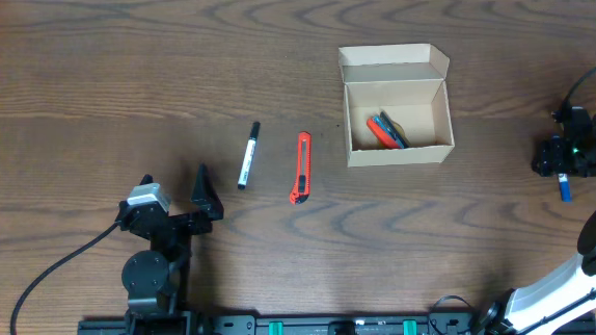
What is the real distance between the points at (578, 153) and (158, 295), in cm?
68.6
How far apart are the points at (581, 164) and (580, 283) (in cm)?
31.7
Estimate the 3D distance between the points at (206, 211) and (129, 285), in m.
0.161
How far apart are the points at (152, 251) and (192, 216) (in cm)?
9.1
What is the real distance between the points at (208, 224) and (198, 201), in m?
0.050
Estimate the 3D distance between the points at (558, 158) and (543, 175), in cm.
4.0
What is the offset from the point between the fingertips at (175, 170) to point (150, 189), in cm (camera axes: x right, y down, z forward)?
-4.2, 3.2, 0.4
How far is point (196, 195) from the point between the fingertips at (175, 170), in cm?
8.8
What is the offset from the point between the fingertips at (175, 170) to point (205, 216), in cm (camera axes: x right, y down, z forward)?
5.4, 6.9, -3.0
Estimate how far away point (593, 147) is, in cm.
74.9
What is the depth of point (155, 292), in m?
0.569
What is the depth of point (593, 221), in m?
0.534
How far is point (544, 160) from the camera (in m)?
0.860
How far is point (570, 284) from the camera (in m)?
0.561
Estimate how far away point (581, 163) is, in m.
0.801
